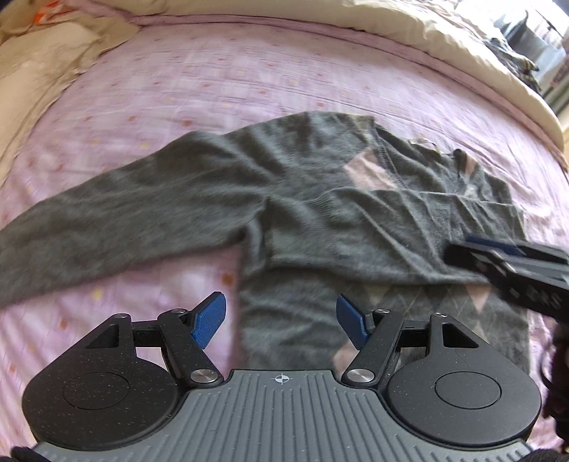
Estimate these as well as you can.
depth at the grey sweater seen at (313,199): 10.3 in
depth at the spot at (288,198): 10.2 in
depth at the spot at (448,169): 12.8 in
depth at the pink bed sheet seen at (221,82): 13.0 in
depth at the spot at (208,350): 7.8 in
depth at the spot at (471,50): 17.1 in
